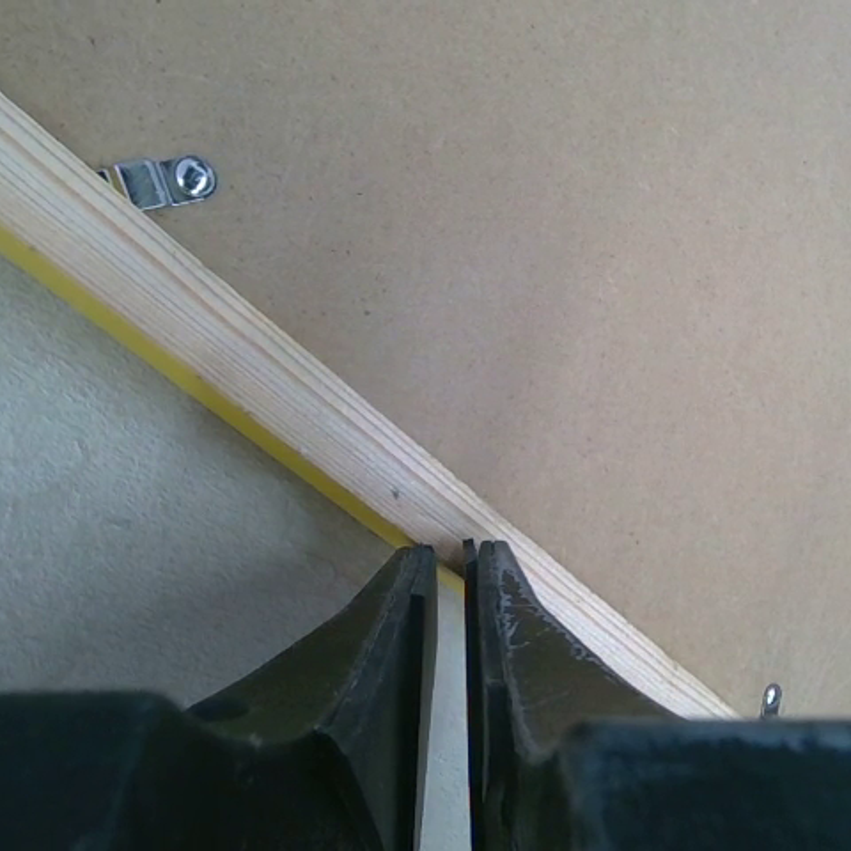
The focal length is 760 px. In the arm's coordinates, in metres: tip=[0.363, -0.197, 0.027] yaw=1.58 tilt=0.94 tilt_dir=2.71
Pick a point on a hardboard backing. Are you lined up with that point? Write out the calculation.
Hardboard backing: pixel (694, 247)
Where the gripper would land, going straight down: (433, 554)
Gap right in the image ≈ 0.075 m
Gap up in the image ≈ 0.073 m
Image right, in the arm's axes = (cos(yaw), sin(yaw)) = (cos(1.58), sin(1.58)) = (-0.009, 1.000)
Image up, in the arm's axes = (-sin(yaw), cos(yaw)) = (-1.000, -0.009)
Move = gap right * image right + gap up * image up = 0.075 * (-0.009, 1.000) + 0.073 * (-1.000, -0.009) = (-0.074, 0.074) m
Target = tip + move = (0.363, -0.197) + (-0.074, 0.074) = (0.289, -0.123) m
Distance to move = sqrt((-0.074)^2 + 0.074^2) = 0.105 m
Lined up (within 0.02 m)? 0.105 >= 0.02, so no
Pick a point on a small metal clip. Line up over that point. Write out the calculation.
Small metal clip: pixel (155, 181)
Where the gripper would land, going straight down: (433, 554)
Gap right in the image ≈ -0.053 m
Gap up in the image ≈ 0.066 m
Image right, in the arm's axes = (cos(yaw), sin(yaw)) = (cos(1.58), sin(1.58)) = (-0.009, 1.000)
Image up, in the arm's axes = (-sin(yaw), cos(yaw)) = (-1.000, -0.009)
Move = gap right * image right + gap up * image up = -0.053 * (-0.009, 1.000) + 0.066 * (-1.000, -0.009) = (-0.066, -0.054) m
Target = tip + move = (0.363, -0.197) + (-0.066, -0.054) = (0.297, -0.251) m
Distance to move = sqrt((-0.066)^2 + (-0.054)^2) = 0.085 m
Lined up to begin with (within 0.02 m)? 0.085 >= 0.02, so no
